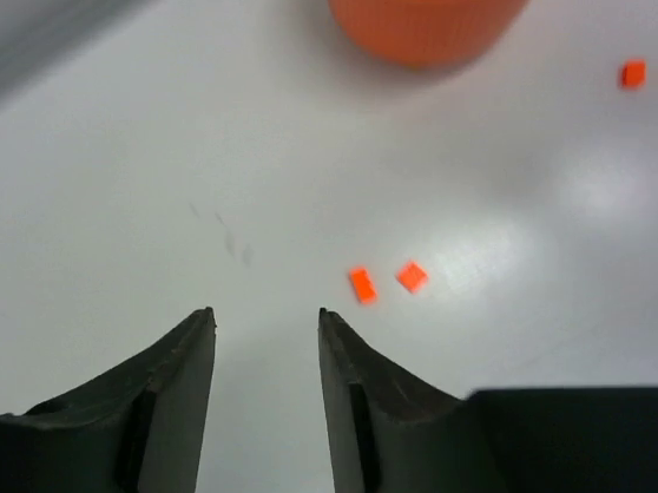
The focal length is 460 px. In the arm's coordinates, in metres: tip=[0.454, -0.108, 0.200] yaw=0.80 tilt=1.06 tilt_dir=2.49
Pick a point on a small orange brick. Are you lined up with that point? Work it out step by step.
Small orange brick: pixel (363, 286)
Going straight down, the gripper lands at: (329, 332)
Offset right in the picture: about 0.026 m
Offset up in the picture: about 0.032 m
Picture right, in the arm's axes = (cos(yaw), sin(yaw)) = (cos(0.80), sin(0.80)) = (0.697, 0.717)
Picture up, in the arm's axes = (-sin(yaw), cos(yaw)) = (-0.717, 0.697)
Move = offset right * picture right + offset up * picture up = 0.026 * (0.697, 0.717) + 0.032 * (-0.717, 0.697) = (-0.005, 0.041) m
Goal = tip + move = (0.454, -0.108) + (-0.005, 0.041) = (0.449, -0.067) m
Distance to move = sqrt((-0.005)^2 + 0.041^2) = 0.041 m
Lined up (within 0.02 m)? 0.041 >= 0.02, so no
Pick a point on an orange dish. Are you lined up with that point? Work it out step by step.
Orange dish: pixel (439, 22)
Going straight down, the gripper lands at: (329, 332)
Offset right in the picture: about 0.078 m
Offset up in the picture: about 0.174 m
Picture right, in the arm's axes = (cos(yaw), sin(yaw)) = (cos(0.80), sin(0.80)) = (0.697, 0.717)
Picture up, in the arm's axes = (-sin(yaw), cos(yaw)) = (-0.717, 0.697)
Move = offset right * picture right + offset up * picture up = 0.078 * (0.697, 0.717) + 0.174 * (-0.717, 0.697) = (-0.070, 0.177) m
Goal = tip + move = (0.454, -0.108) + (-0.070, 0.177) = (0.384, 0.069) m
Distance to move = sqrt((-0.070)^2 + 0.177^2) = 0.190 m
Lined up (within 0.02 m)? 0.190 >= 0.02, so no
